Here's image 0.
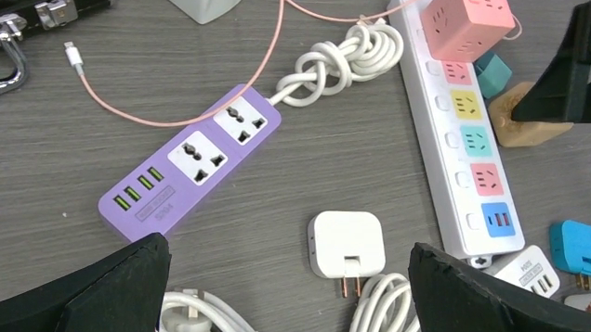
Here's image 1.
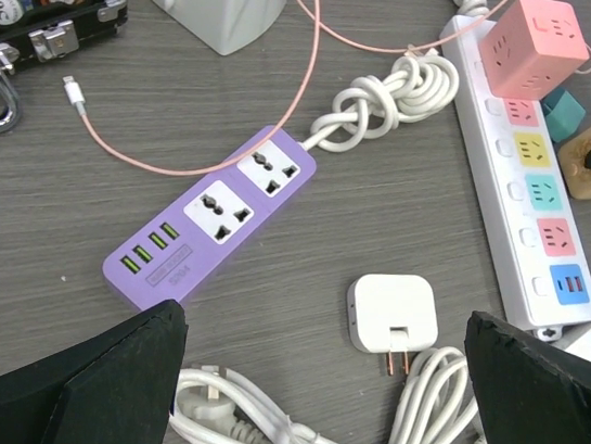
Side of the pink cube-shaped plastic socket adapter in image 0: right.
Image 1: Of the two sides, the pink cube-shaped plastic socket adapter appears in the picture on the right.
